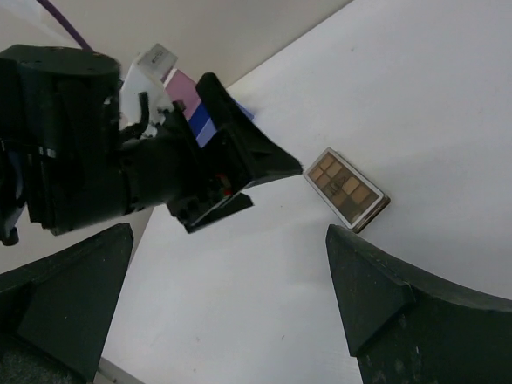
The small multicoloured palette: how far in front of the fingers, along the direction the hand points? Reply in plain English. It's 6.4 inches.
Side of the small multicoloured palette with respect to the end effector: left or right? Reply in plain English. Right, as far as I can tell.
